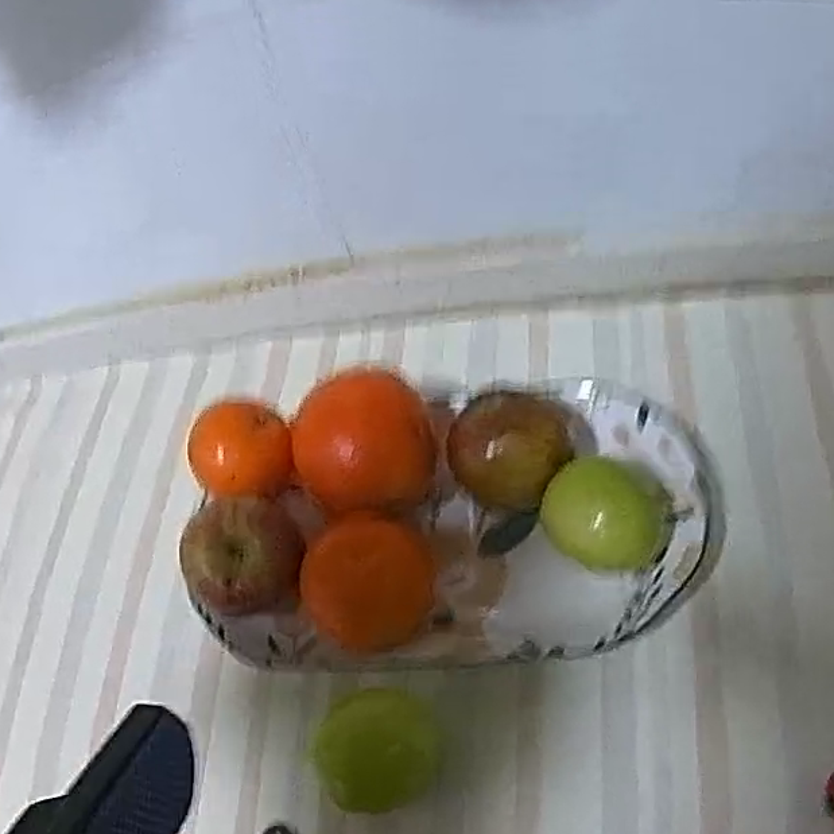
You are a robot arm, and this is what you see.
Q1. With only leftward moves allowed in the camera's view, which of the green apple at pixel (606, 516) or the orange at pixel (368, 571) should be moved to close the gap between them?
A1. the green apple

Q2. If an object sitting exactly at the photo's centre swapped places with the green apple, which way would that object move, left or right?
A2. right

